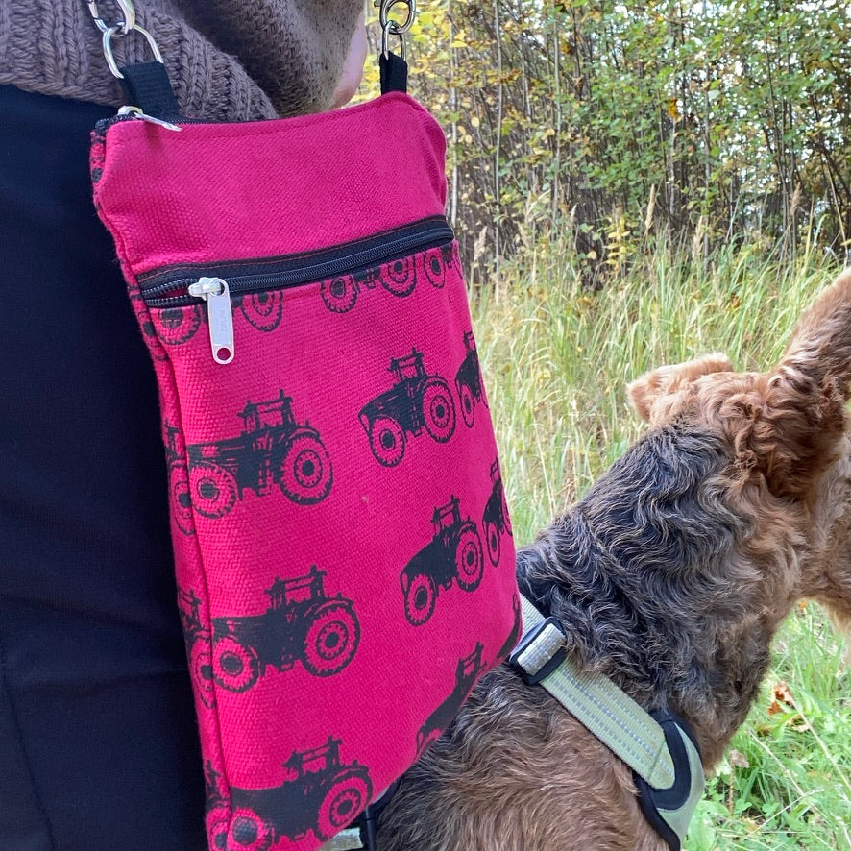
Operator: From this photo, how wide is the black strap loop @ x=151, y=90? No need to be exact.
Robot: 2 cm
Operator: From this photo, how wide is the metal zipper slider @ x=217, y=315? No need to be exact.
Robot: 1 cm
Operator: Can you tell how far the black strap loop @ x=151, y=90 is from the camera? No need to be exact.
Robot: 46 cm
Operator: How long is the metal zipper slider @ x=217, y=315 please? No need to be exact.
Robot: 3 cm
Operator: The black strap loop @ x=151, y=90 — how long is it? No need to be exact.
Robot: 3 cm
